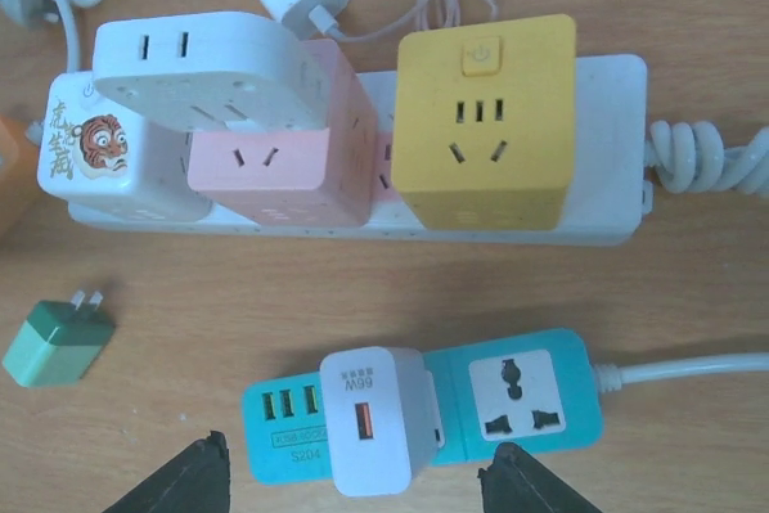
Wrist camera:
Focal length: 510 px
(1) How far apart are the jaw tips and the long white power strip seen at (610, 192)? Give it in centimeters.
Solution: The distance separating the long white power strip seen at (610, 192) from the fingertips is 16.9 centimeters.
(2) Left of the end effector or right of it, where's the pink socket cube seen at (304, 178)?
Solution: Relative to my fingers, the pink socket cube seen at (304, 178) is on my left.
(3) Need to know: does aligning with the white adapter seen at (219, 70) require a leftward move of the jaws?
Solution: yes
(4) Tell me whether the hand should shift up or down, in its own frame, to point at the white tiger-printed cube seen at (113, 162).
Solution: In the gripper frame, the vertical direction toward the white tiger-printed cube seen at (113, 162) is up.
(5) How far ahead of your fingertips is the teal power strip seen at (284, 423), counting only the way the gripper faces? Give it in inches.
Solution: Along the tool axis, the teal power strip seen at (284, 423) sits beyond the tool tip by 4.5 inches.
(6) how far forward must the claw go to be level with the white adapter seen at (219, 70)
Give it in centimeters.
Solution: In the gripper's forward direction, the gap from the tips to the white adapter seen at (219, 70) measures 7.5 centimeters.
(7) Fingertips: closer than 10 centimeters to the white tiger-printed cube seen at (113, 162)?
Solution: no
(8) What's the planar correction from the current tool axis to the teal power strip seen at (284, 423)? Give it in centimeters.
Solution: The sideways and vertical offset from the gripper's axis to the teal power strip seen at (284, 423) is 3.4 centimeters to the left and 8.7 centimeters down.
